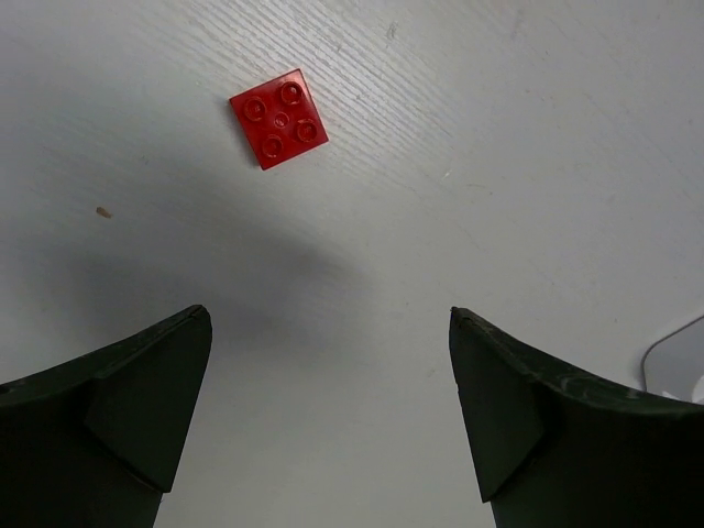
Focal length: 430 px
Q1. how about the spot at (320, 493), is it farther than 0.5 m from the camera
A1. No

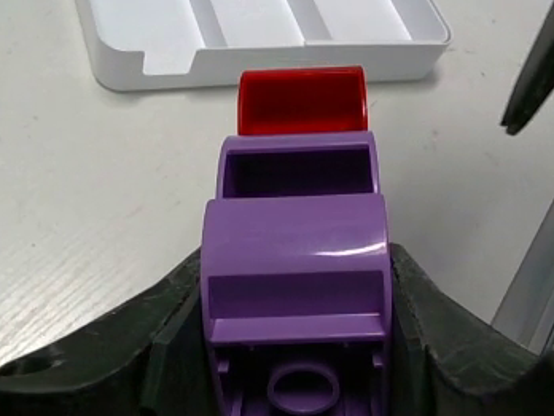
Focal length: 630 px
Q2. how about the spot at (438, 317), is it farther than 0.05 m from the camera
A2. Yes

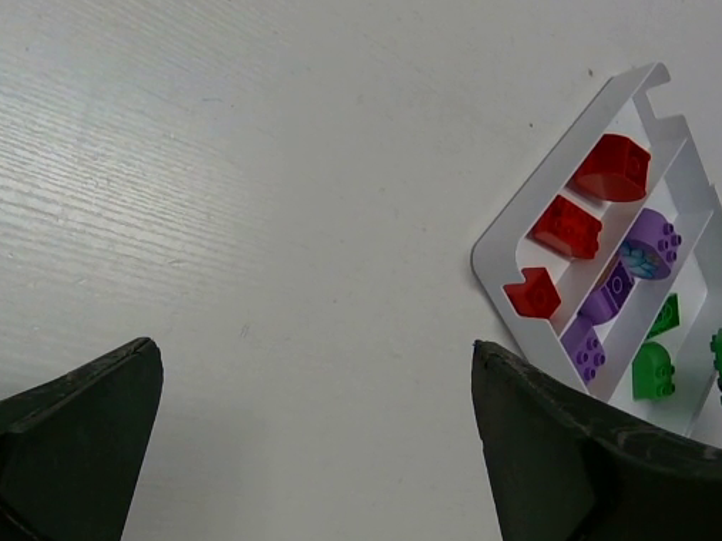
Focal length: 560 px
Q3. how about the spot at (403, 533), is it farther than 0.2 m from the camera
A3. Yes

